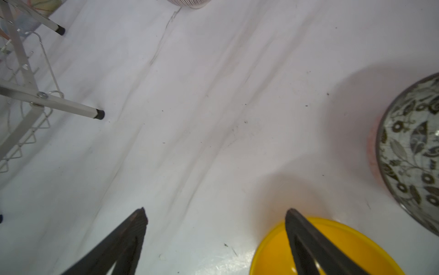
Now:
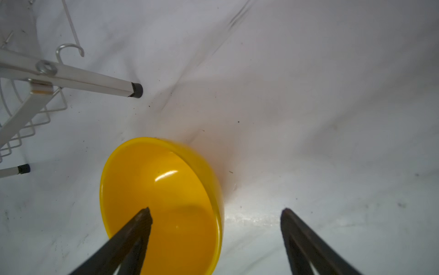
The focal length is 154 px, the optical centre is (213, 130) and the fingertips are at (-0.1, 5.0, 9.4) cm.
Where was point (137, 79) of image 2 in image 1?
[101, 107]
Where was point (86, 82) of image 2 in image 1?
[66, 105]
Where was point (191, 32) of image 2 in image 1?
[130, 72]
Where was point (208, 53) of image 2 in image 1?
[141, 80]
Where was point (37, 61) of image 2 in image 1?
[37, 91]
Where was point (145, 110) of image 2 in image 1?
[106, 125]
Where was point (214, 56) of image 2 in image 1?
[144, 81]
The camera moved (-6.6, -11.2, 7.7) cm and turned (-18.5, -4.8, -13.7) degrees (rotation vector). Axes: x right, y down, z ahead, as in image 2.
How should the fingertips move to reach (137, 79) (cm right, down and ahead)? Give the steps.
Match in image 1: (101, 107)
Lens distortion: small
Without the rotation = (101, 107) rotated by (18.5, 4.8, 13.7) degrees = (121, 27)
Parallax in y = 27 − 79 = -52 px
Pixels from centre = 27 − 130 = -103 px
Depth = (focal length × move down − pixels from centre × move ahead) / parallax = (154 × (-11.2) − (-103) × 7.7) / (-52) = (-1724.8 − (-793.1)) / (-52) = -931.7 / (-52) = 17.9 cm
Right of the camera ≈ -8.8 cm
Down from the camera ≈ -5.6 cm
Offset = (right, down, depth) − fingertips = (-8.8, -5.6, 17.9) − (-0.1, 5.0, 9.4) = (-8.7, -10.6, 8.5) cm
Between the fingers? no
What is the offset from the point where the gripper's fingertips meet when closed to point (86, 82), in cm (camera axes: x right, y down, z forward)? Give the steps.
Match in image 1: (66, 105)
Lens distortion: small
Without the rotation = (66, 105) rotated by (18.5, 4.8, 13.7) degrees = (86, 17)
Parallax in y = 17 − 82 = -65 px
Pixels from centre = 17 − 130 = -113 px
Depth = (focal length × move down − pixels from centre × move ahead) / parallax = (154 × (-11.2) − (-113) × 7.7) / (-65) = (-1724.8 − (-870.1)) / (-65) = -854.7 / (-65) = 13.1 cm
Right of the camera ≈ -10.9 cm
Down from the camera ≈ -3.8 cm
Offset = (right, down, depth) − fingertips = (-10.9, -3.8, 13.1) − (-0.1, 5.0, 9.4) = (-10.8, -8.8, 3.7) cm
Between the fingers? no
